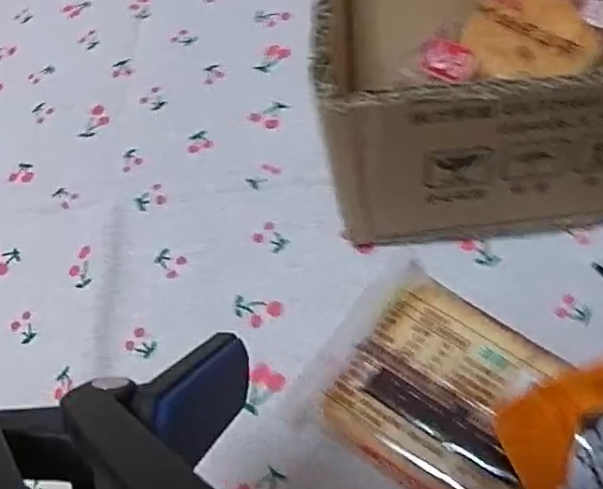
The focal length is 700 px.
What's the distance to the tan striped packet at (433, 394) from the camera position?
I'd say 19.9 centimeters.
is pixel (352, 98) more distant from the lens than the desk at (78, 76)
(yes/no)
no
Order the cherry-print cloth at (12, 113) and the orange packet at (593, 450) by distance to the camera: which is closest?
The orange packet is nearer.
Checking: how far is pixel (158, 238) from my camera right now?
Maybe 26.4 centimeters.
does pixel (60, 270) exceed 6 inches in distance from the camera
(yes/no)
yes
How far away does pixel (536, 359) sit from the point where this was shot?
19.9 centimeters, roughly.
